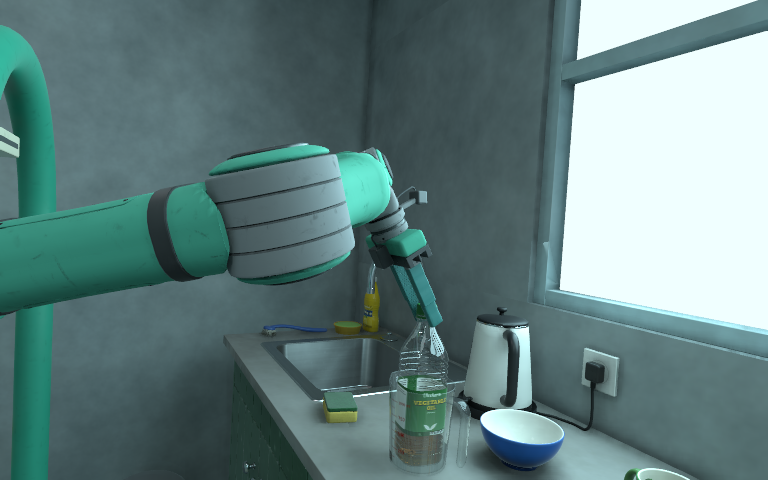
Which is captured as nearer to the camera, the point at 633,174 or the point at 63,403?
the point at 633,174

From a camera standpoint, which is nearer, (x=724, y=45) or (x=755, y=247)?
(x=755, y=247)

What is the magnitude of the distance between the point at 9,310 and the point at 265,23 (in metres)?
1.771

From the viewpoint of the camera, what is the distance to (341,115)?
2.064 meters

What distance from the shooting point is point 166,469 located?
1.814m

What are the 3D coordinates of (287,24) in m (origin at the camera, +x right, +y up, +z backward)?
(-0.398, 0.890, -1.928)

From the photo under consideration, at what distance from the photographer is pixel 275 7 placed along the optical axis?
1.901m

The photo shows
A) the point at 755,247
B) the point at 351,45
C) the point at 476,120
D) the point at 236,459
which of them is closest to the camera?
the point at 755,247

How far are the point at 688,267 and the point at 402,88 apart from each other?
4.050 feet

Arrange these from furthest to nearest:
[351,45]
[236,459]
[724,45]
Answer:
[351,45], [236,459], [724,45]

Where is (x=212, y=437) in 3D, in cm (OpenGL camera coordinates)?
(-69.4, -79.9, -188.9)

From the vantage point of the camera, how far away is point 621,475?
838 millimetres

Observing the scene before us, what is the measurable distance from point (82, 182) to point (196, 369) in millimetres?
806

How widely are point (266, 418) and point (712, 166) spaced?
1190mm

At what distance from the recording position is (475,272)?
1.410 m

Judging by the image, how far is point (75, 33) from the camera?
159.1 cm

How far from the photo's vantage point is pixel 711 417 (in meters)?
0.828

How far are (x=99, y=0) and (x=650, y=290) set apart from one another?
192.1 cm

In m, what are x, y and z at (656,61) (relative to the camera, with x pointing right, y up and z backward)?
(0.590, 0.386, -1.010)

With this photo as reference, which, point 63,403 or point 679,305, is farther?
point 63,403

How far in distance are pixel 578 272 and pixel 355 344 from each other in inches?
32.90

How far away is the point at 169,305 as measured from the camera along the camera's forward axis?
5.850ft

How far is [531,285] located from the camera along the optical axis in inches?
48.27
